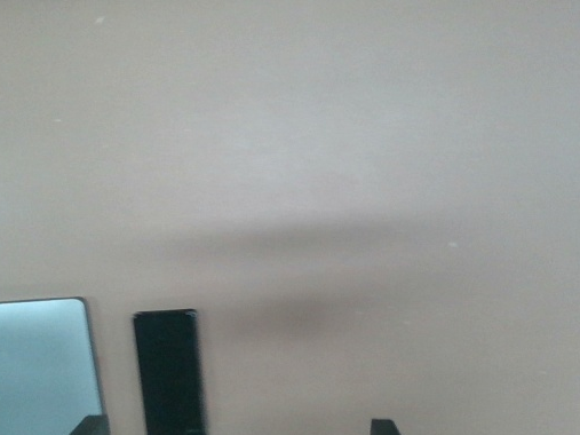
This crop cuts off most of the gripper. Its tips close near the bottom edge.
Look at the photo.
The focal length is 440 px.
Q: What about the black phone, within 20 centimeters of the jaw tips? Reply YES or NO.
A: NO.
